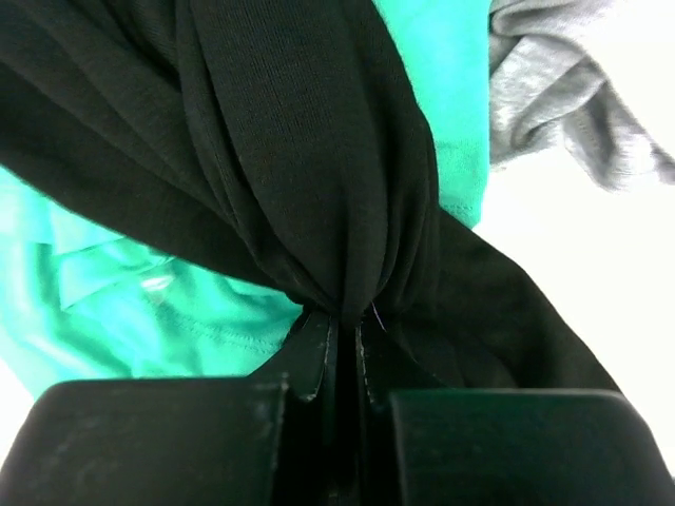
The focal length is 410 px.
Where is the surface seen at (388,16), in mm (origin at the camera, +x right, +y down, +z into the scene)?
(14, -71, 122)

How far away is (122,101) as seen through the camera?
0.376 ft

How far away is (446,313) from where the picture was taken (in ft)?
0.515

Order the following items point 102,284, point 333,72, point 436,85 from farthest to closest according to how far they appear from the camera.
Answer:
point 102,284
point 436,85
point 333,72

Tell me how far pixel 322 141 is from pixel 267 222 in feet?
0.088

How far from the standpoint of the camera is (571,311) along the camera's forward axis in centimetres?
16.9

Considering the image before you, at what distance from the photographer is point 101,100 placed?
0.120m

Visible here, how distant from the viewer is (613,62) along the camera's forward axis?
0.127 metres

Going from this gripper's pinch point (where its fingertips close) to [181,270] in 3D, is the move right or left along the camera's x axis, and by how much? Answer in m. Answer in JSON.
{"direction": "left", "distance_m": 0.061}

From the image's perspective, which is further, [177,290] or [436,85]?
[177,290]

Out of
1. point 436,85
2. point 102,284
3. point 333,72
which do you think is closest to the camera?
point 333,72

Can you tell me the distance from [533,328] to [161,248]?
0.137 meters

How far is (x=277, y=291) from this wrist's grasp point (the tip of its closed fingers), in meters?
0.026

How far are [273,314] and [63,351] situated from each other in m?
0.087

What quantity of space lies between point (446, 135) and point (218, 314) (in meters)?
0.105

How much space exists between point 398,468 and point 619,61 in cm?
14.8

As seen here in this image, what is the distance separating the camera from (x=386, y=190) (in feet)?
0.374

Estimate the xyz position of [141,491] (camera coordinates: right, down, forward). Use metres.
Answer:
(-0.015, 0.017, 0.029)

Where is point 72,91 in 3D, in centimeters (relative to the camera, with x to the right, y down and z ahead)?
(-8.0, -4.8, 12.0)

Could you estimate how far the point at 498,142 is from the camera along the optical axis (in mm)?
153

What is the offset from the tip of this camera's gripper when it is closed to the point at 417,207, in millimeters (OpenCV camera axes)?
(21, -33, -29)

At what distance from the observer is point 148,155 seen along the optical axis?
0.124 m

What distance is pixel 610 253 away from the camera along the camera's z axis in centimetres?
16.8

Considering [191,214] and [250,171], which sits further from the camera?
[191,214]

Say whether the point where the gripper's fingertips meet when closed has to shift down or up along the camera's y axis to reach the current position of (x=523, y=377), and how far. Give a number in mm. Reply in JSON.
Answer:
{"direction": "down", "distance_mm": 28}

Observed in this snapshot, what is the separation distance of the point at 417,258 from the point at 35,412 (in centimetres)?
11.0

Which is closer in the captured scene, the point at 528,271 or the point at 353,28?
the point at 353,28
